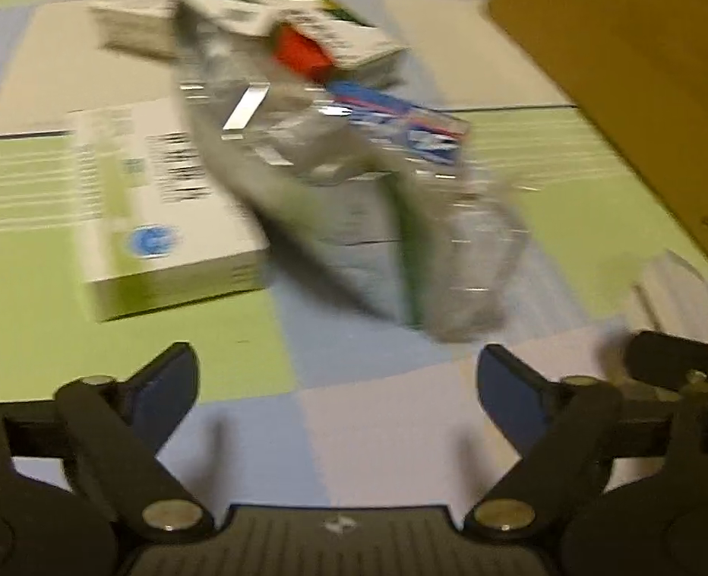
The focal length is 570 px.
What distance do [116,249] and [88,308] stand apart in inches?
1.21

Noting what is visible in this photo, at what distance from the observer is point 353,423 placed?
0.206 m

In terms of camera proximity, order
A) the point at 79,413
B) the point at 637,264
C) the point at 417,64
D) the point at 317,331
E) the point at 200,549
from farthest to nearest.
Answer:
the point at 417,64, the point at 637,264, the point at 317,331, the point at 79,413, the point at 200,549

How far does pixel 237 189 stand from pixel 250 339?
62 mm

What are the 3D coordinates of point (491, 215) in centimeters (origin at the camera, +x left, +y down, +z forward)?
(-5.2, -2.7, 20.9)

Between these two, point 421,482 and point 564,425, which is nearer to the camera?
point 564,425

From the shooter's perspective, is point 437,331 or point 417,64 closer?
point 437,331

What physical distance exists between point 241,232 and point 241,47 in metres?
0.092

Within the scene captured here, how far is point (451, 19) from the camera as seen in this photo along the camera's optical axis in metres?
0.438

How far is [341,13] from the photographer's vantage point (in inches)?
13.29

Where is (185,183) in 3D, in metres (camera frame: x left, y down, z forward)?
(0.073, -0.044, 0.235)

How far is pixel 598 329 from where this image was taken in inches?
10.05

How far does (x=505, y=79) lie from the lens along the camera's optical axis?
1.284 feet

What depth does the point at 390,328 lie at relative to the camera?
0.776ft

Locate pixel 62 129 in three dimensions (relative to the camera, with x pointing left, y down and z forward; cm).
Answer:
(16.2, -8.4, 27.6)

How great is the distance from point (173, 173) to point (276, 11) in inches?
5.03

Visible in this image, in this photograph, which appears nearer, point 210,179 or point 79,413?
point 79,413

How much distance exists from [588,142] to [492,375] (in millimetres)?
283

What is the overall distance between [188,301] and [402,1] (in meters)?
0.351

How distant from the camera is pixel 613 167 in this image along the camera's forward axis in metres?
0.347

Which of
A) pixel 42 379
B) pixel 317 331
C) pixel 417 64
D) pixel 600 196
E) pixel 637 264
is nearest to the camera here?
pixel 42 379

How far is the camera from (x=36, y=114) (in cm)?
28.0

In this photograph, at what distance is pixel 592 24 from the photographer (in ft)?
1.129
